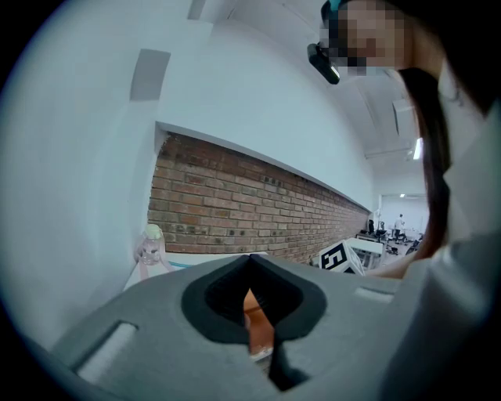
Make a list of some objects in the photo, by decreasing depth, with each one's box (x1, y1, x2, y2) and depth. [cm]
white table: [123, 244, 250, 291]; 48.3 cm
clear plastic bottle: [141, 224, 162, 266]; 41.2 cm
white cube with black marker: [319, 240, 365, 276]; 16.3 cm

